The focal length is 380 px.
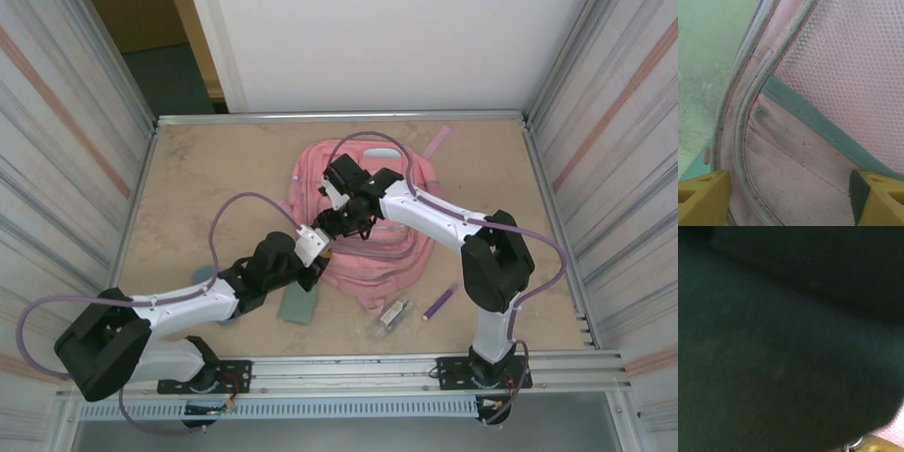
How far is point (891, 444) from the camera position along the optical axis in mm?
85

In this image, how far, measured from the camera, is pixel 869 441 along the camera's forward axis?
8.7 centimetres

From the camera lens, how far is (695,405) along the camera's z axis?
0.127 feet

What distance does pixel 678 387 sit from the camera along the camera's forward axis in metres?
0.038
